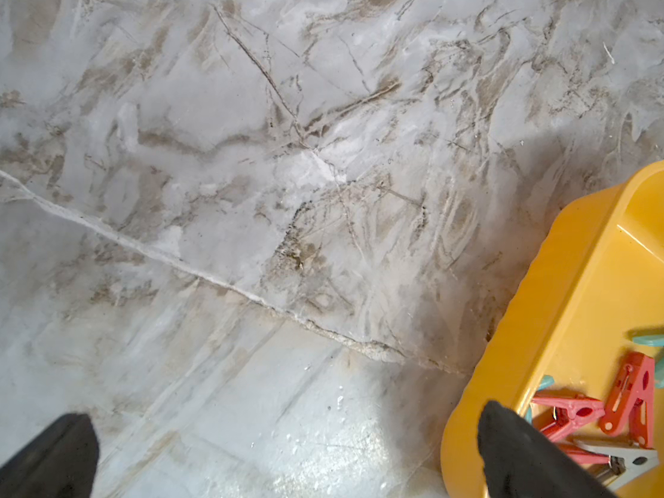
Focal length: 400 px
1. is the red clothespin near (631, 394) to the right of the robot's gripper? (Y/N)
Y
2. Would the fingertips end up beyond the red clothespin if the gripper moved forward exactly 20 cm? (Y/N)
Y
